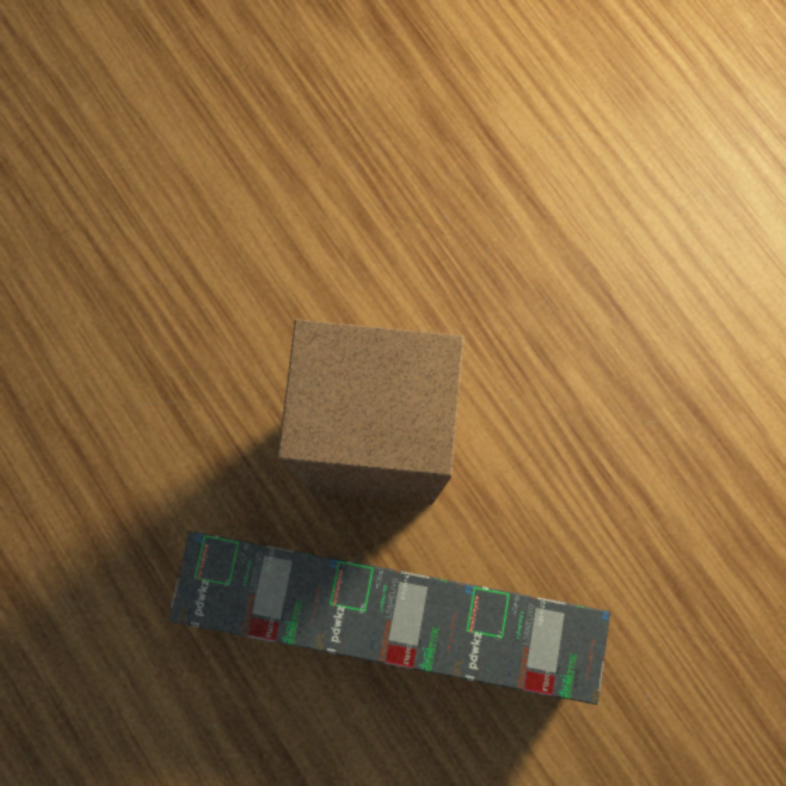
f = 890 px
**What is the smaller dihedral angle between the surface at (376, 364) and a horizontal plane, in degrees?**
0

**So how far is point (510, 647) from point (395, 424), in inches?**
5.9

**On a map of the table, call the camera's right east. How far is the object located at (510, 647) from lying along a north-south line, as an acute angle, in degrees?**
80

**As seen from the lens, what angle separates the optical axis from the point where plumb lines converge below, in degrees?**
11

